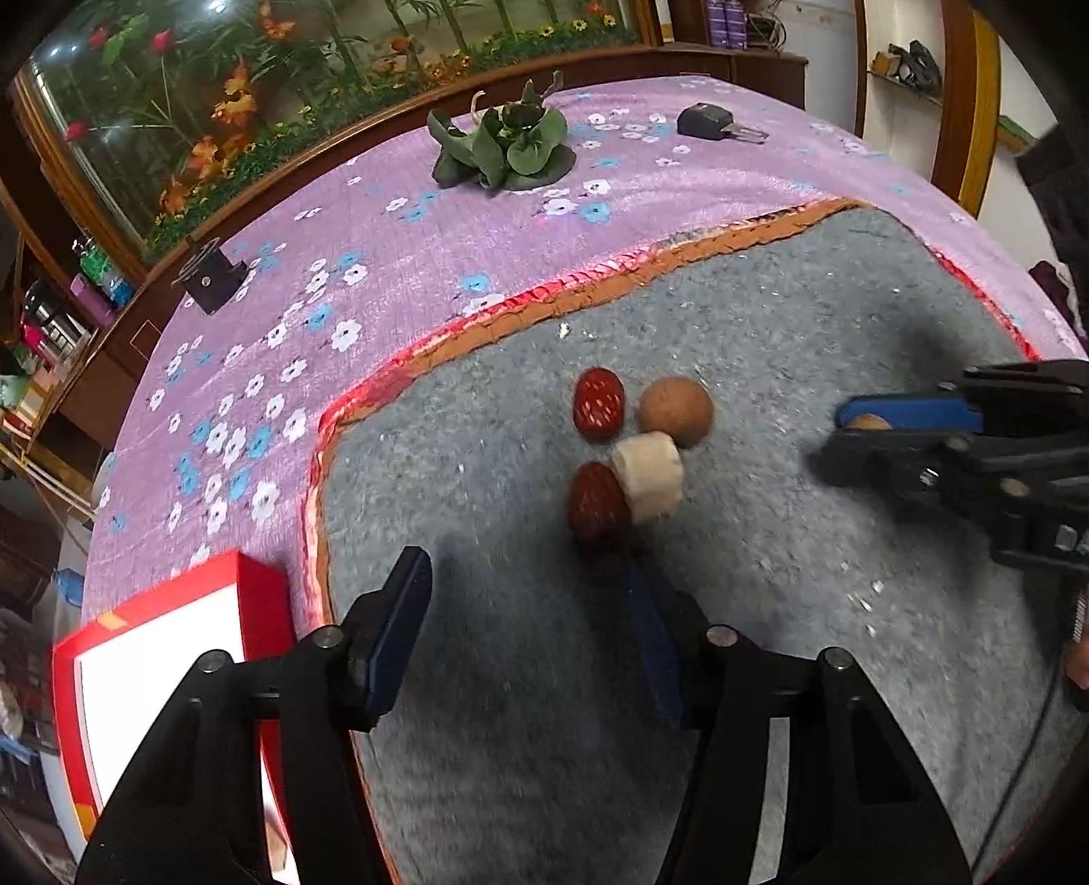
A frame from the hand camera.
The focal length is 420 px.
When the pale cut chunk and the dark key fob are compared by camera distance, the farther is the dark key fob.
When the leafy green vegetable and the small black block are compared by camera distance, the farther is the small black block.
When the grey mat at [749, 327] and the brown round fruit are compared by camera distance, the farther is the grey mat.
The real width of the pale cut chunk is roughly 2.0 cm.
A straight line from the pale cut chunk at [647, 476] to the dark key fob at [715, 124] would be 36.2 cm long.
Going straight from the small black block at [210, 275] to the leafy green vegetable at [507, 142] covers 32.1 cm.
